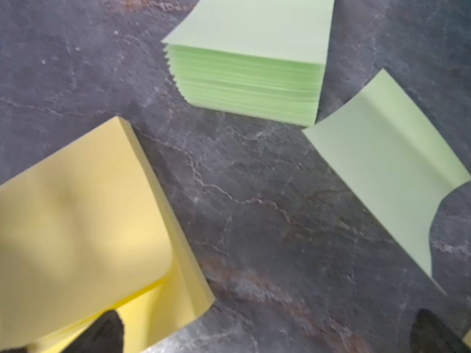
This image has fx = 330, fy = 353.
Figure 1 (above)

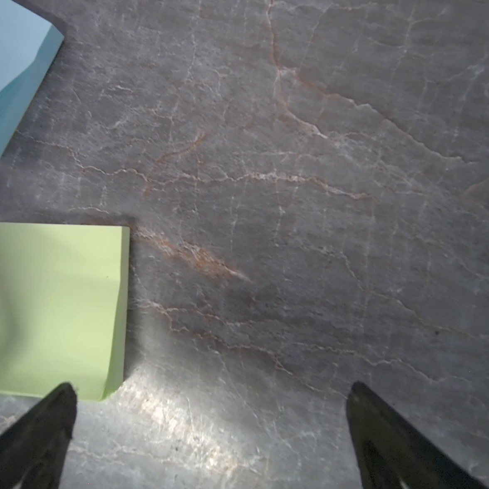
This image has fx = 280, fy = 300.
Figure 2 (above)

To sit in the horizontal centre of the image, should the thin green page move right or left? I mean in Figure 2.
right
